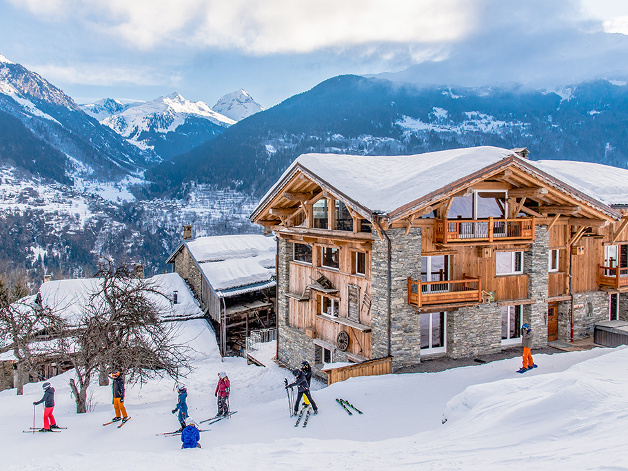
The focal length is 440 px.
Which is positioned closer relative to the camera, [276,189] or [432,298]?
[432,298]

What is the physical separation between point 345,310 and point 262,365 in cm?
834

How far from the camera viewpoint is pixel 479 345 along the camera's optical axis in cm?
1766

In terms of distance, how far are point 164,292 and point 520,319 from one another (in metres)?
27.6

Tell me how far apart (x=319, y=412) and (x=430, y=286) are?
692 centimetres

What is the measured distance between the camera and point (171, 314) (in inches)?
1288

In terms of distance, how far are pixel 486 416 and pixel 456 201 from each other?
9.63 m

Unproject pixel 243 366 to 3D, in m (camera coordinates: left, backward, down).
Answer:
(4.24, -26.40, 7.90)

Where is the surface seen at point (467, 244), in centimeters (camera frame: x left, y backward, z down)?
(-571, -1635, 33)

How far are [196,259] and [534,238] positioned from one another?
2564 centimetres

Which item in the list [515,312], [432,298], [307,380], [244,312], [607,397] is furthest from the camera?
[244,312]

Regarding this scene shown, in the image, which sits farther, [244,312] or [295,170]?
[244,312]

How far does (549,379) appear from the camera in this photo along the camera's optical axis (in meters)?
10.7

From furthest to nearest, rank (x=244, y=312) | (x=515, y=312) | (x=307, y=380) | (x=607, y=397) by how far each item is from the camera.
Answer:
(x=244, y=312) → (x=515, y=312) → (x=307, y=380) → (x=607, y=397)

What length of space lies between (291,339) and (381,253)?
8666 millimetres

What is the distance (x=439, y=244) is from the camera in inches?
651

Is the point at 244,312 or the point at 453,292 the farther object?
the point at 244,312

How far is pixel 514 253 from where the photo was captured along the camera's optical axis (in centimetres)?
1876

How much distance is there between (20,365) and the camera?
19.7 m

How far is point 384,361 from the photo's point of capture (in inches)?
629

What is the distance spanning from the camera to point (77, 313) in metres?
31.1

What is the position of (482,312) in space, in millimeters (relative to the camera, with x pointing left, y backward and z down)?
(-6825, -17693, 3121)

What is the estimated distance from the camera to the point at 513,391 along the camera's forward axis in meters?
10.4
